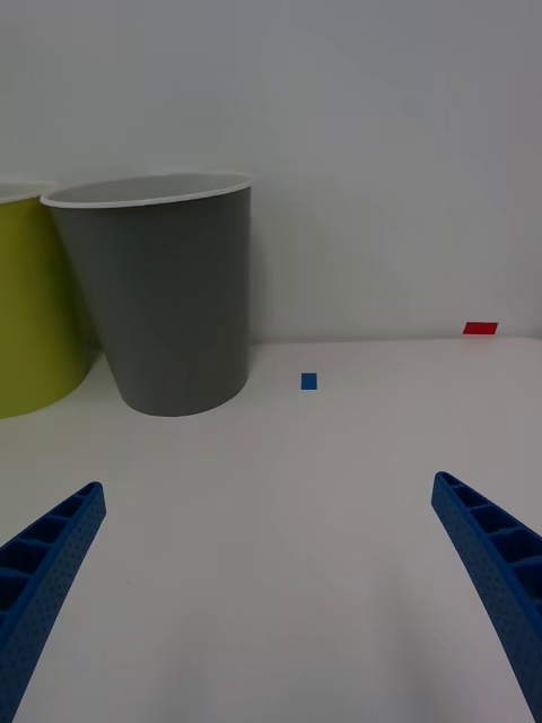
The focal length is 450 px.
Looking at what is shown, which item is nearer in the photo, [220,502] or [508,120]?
[220,502]

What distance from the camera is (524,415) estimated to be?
0.462m

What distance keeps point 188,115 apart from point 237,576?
18.93 inches

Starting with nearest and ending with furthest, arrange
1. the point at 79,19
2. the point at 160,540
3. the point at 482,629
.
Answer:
the point at 482,629 < the point at 160,540 < the point at 79,19

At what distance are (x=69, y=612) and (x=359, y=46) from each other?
1.911ft

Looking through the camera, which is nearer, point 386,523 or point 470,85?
point 386,523

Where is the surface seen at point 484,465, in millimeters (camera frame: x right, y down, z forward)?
(198, 92, 400)

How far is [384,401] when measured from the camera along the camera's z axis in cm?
49.8

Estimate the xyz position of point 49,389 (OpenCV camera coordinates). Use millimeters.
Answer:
(-254, 28, 517)

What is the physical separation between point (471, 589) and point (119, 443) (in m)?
0.338

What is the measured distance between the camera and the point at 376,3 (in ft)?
1.470

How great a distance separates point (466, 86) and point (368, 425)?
38.7 cm

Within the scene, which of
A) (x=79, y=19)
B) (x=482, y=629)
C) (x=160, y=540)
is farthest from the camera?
(x=79, y=19)

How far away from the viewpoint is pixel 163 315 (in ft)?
1.385

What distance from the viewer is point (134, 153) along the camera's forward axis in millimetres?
527

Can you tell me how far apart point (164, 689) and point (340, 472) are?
0.215 m

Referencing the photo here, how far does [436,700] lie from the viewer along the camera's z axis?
0.795ft

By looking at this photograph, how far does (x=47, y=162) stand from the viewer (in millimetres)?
534

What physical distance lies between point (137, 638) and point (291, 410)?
26.9 centimetres

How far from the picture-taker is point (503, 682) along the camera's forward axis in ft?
0.816

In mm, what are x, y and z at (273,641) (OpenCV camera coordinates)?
(5, 173, 275)

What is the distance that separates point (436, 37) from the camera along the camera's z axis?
0.461m
